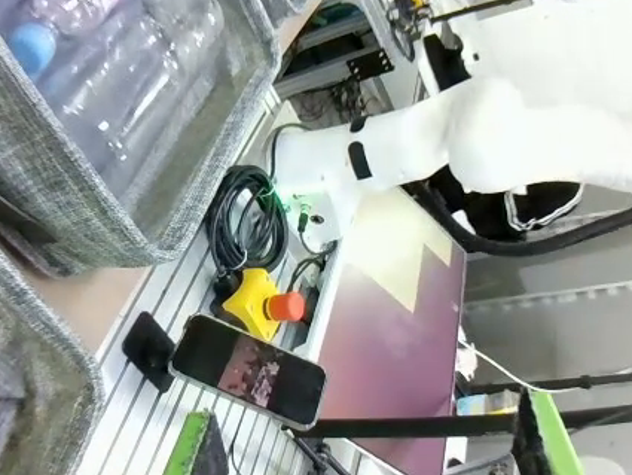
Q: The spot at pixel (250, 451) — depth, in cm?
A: Approx. 68.8 centimeters
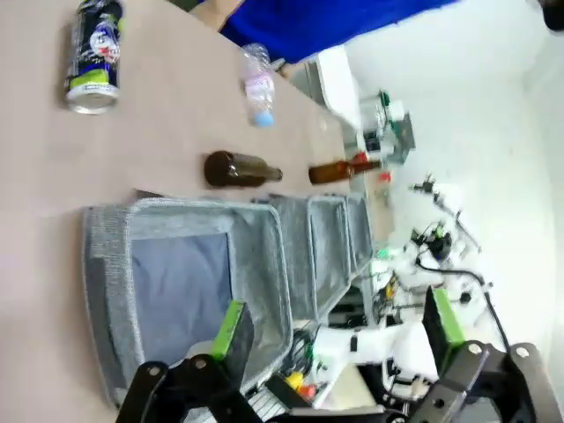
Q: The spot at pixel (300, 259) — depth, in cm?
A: Approx. 52.0 centimeters
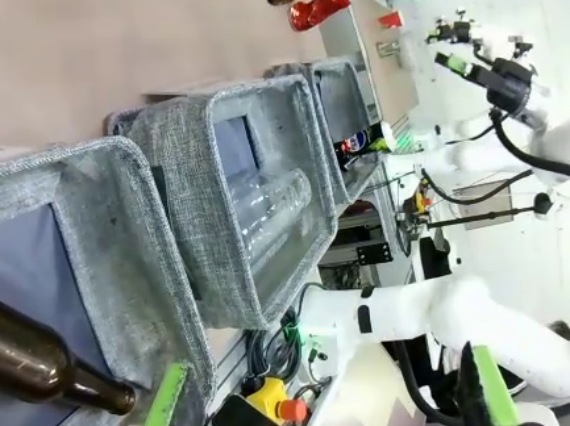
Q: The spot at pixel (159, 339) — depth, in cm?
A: Approx. 37.8 centimeters
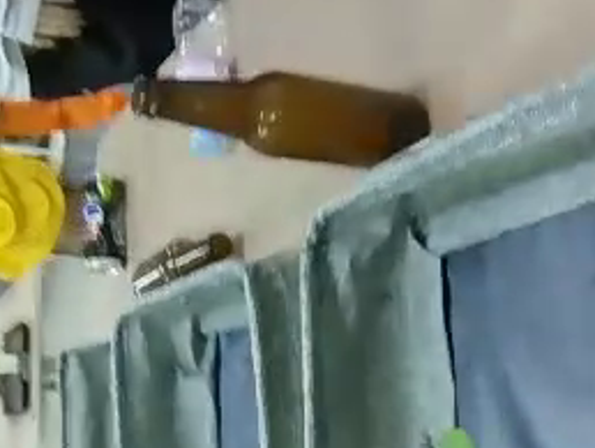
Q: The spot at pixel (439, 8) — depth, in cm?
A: Approx. 53.8 centimeters
